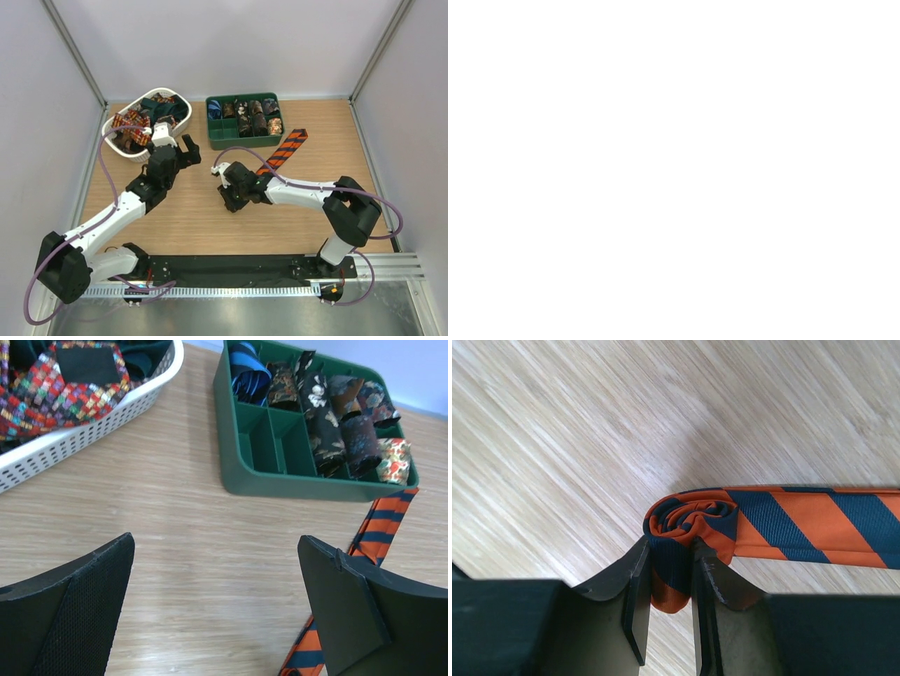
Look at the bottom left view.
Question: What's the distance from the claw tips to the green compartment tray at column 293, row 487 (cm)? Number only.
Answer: 24.4

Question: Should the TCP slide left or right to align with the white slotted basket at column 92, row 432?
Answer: left

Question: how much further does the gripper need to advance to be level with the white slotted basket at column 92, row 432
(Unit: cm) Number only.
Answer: 18.4

